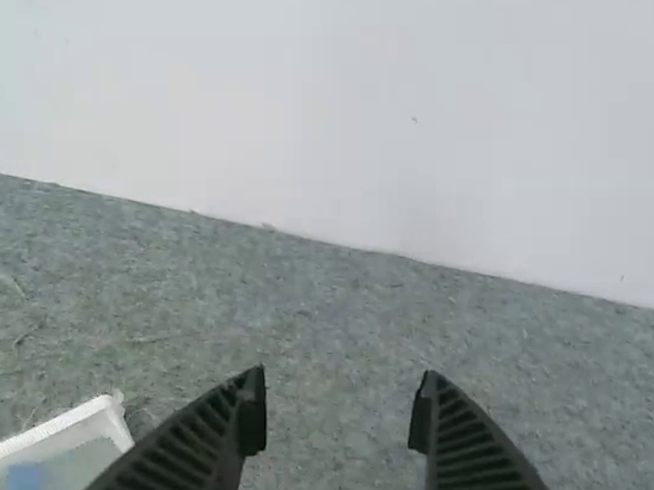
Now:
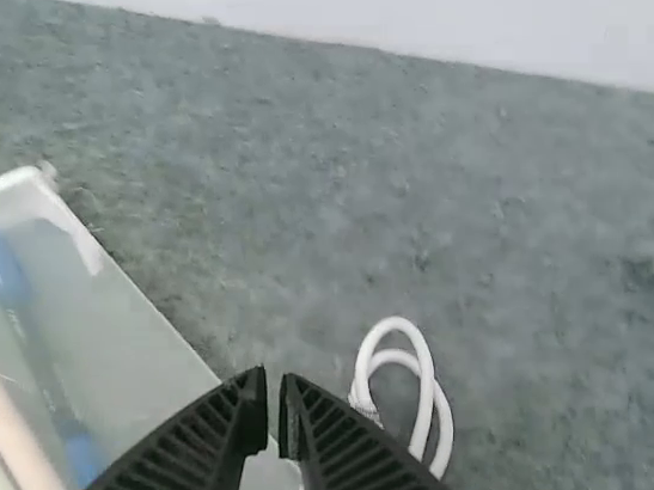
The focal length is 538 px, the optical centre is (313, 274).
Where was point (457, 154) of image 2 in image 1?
[479, 377]
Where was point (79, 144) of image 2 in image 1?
[147, 355]
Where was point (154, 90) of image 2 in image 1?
[215, 299]
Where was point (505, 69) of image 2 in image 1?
[529, 283]
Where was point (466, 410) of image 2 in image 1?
out of view
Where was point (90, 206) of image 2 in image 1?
[148, 422]
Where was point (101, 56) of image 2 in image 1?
[173, 263]
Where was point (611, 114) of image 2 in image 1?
[629, 335]
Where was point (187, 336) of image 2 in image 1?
out of view
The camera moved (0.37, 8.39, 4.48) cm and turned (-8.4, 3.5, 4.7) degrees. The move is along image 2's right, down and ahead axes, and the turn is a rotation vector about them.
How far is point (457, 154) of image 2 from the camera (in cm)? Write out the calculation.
Match in image 1: (479, 377)
Lens distortion: small
With the camera's turn undone = (479, 377) rotated by (8.4, -3.5, -4.7) degrees = (446, 284)
Disparity in y = 284 − 154 = 130 px
Pixels from centre = 284 − 274 = 10 px
Depth = (focal length × move down − pixels from centre × move ahead) / disparity = (538 × 8.39 − 10 × 4.48) / 130 = (4513.82 − 44.8) / 130 = 4469.02 / 130 = 34.4 cm
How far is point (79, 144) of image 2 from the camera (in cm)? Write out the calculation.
Match in image 1: (147, 355)
Lens distortion: small
With the camera's turn undone = (147, 355) rotated by (8.4, -3.5, -4.7) degrees = (117, 291)
Disparity in y = 291 − 144 = 147 px
Pixels from centre = 291 − 274 = 17 px
Depth = (focal length × move down − pixels from centre × move ahead) / disparity = (538 × 8.39 − 17 × 4.48) / 147 = (4513.82 − 76.16) / 147 = 4437.66 / 147 = 30.2 cm
